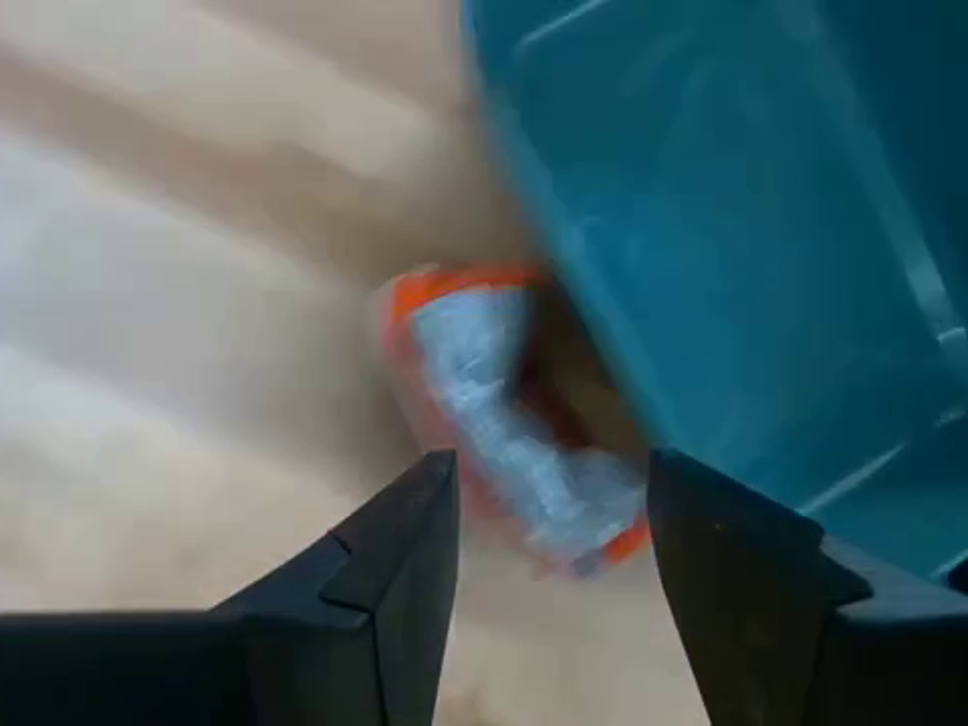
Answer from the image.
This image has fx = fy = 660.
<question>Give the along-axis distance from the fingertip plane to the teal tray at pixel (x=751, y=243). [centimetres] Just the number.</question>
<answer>7.0</answer>
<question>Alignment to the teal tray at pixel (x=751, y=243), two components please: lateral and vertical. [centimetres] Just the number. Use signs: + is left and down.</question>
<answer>(-5.2, -2.6)</answer>
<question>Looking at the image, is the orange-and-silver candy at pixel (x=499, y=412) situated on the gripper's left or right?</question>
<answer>left</answer>
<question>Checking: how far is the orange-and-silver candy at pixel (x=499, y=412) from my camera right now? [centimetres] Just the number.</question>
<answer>13.5</answer>
